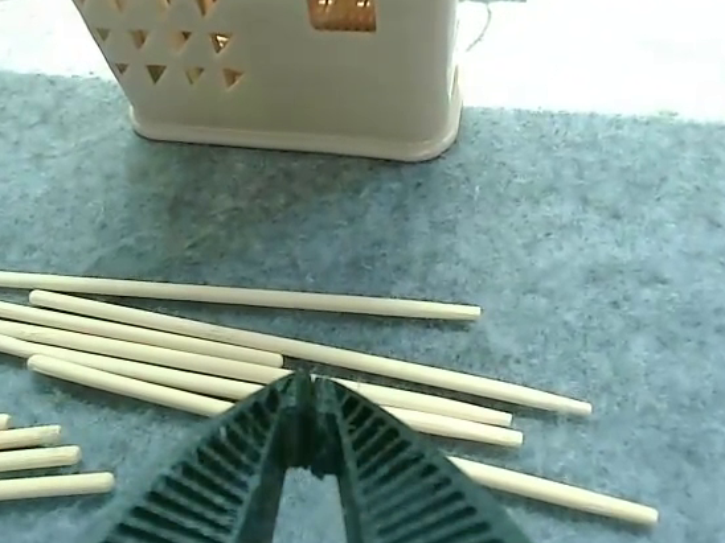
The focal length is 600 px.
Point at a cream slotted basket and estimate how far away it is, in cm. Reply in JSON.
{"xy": [275, 53], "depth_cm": 21.1}
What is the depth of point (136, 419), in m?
0.189
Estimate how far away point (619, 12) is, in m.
0.278
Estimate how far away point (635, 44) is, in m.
0.265
